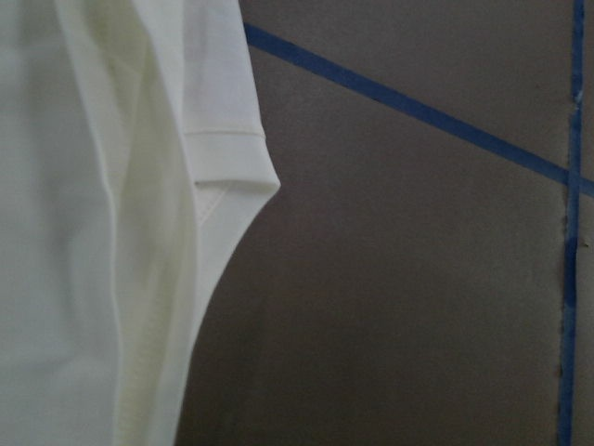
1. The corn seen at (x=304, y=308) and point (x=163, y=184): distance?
Not found
